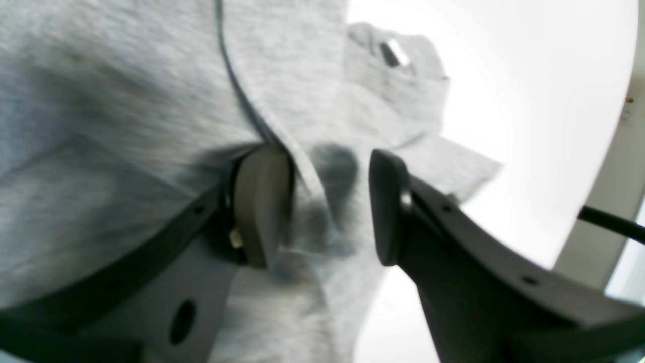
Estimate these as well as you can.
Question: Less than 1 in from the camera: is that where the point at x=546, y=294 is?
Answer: No

